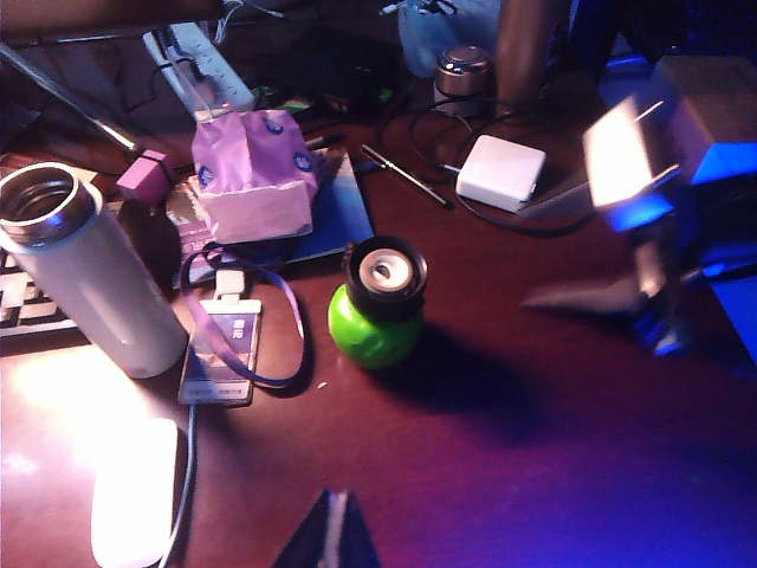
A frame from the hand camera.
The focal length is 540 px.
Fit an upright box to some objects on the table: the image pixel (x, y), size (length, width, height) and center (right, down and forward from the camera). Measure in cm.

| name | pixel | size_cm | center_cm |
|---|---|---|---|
| green bottle | [376, 317] | [8.0, 6.7, 11.5] | [0.1, 2.9, 44.4] |
| ID card with lanyard | [217, 255] | [16.9, 9.6, 1.5] | [-12.5, 2.5, 51.4] |

